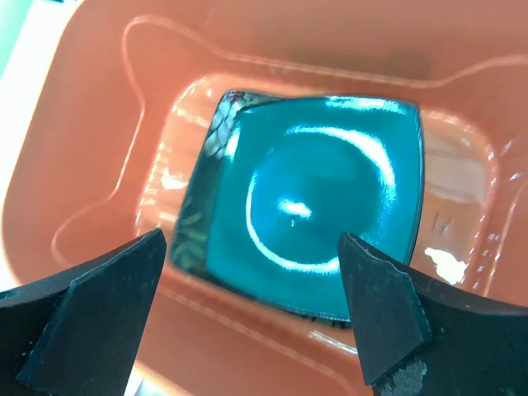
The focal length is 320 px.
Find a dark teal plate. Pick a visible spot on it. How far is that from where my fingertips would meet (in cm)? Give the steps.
Where the fingertips would meet: pixel (250, 238), depth ≈ 14.9 cm
Dark teal plate: pixel (292, 173), depth ≈ 27.9 cm
Forward = object depth − fingertip depth = 27.9 − 14.9 = 13.0 cm
Right of the fingertips ≈ 3.1 cm
Down from the fingertips ≈ -4.2 cm
Distance = √(forward² + right² + down²) = √(13.0² + 3.1² + (-4.2)²) = 14.0 cm
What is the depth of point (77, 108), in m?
0.29
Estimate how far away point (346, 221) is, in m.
0.26
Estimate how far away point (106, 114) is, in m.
0.32
